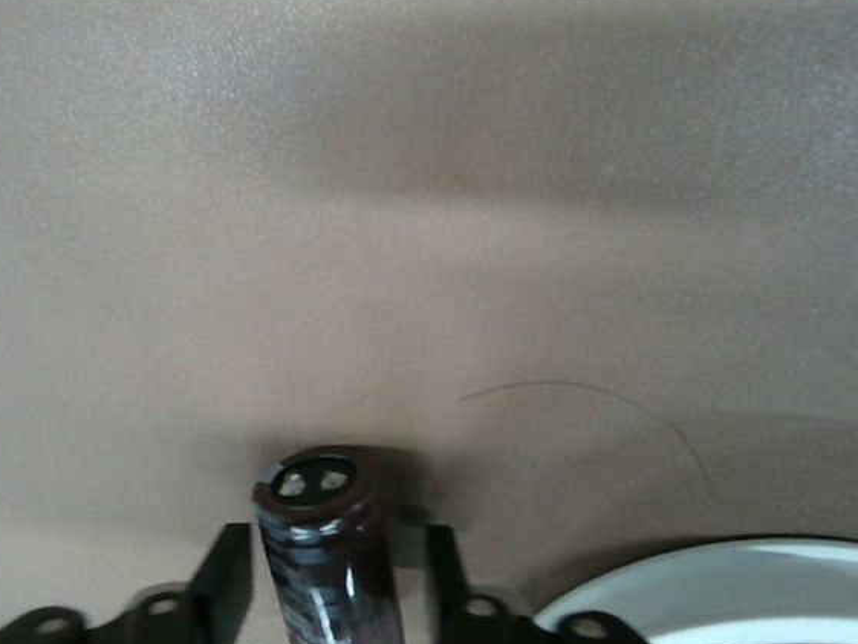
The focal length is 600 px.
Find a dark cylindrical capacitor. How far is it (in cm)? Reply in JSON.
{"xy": [329, 583], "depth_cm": 13.6}
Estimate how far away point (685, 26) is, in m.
0.107
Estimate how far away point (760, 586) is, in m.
0.135
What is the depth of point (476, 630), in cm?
10.8
